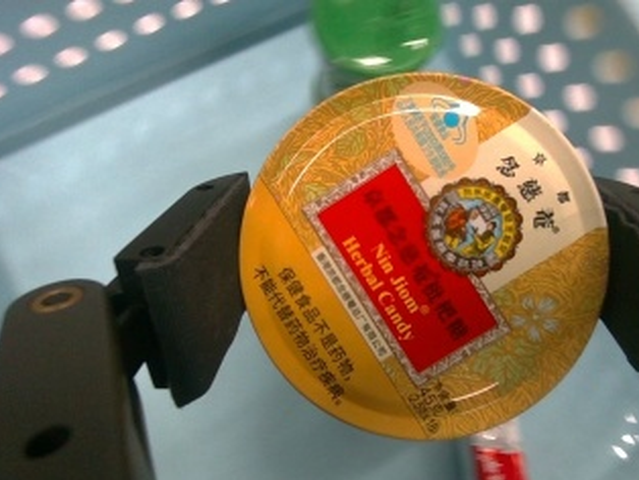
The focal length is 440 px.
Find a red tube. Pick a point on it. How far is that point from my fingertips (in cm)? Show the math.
Where the fingertips would meet: at (403, 224), depth: about 10.8 cm
Red tube: at (497, 464), depth: about 14.1 cm
Forward = object depth - fingertip depth = 14.1 - 10.8 = 3.3 cm
Right of the fingertips: about 3.2 cm
Down from the fingertips: about 7.5 cm
Distance = sqrt(forward^2 + right^2 + down^2) = sqrt(3.3^2 + 3.2^2 + 7.5^2) = 8.8 cm
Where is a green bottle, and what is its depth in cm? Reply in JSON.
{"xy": [375, 33], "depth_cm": 12.8}
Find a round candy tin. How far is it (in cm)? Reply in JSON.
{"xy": [422, 253], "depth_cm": 7.6}
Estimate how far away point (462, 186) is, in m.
0.07
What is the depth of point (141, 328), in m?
0.07
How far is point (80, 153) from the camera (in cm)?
17.0
